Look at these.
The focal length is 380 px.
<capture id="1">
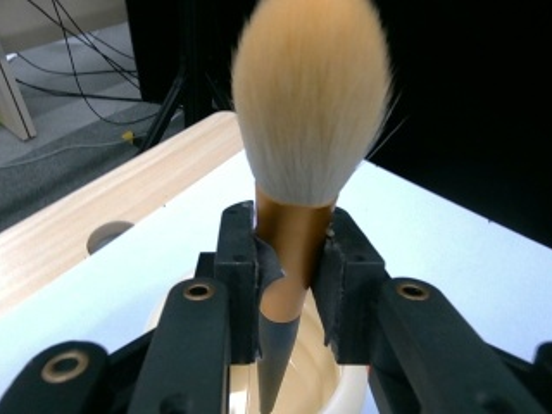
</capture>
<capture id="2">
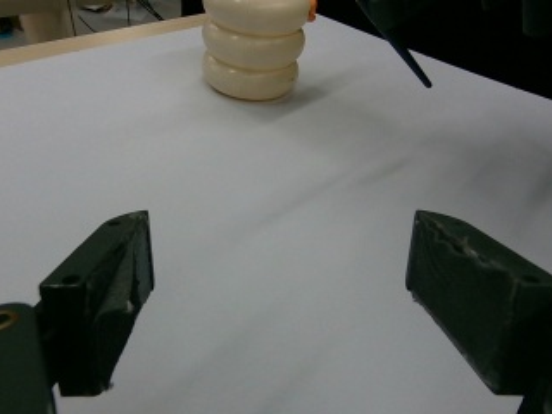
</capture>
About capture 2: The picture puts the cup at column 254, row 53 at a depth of 34.3cm.
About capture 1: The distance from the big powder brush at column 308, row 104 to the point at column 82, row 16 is 161.3cm.
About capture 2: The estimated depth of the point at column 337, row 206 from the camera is 28.6cm.
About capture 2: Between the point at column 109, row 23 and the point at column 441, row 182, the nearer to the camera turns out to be the point at column 441, row 182.
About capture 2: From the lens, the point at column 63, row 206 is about 24.3cm away.
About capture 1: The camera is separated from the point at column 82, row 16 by 133.4cm.
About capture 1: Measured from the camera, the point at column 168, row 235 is 32.3cm away.
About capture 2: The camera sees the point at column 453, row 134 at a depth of 39.5cm.
